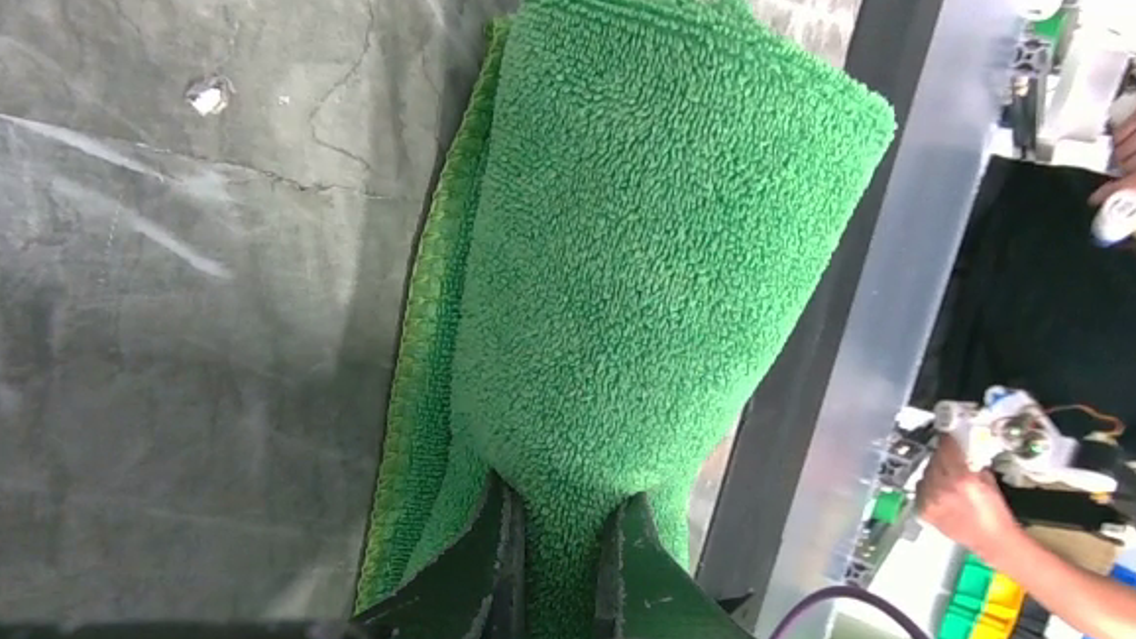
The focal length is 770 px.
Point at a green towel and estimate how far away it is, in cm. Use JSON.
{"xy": [657, 172], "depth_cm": 10.8}
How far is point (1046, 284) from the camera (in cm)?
96.6
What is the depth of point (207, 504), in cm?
11.5
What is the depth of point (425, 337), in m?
0.135
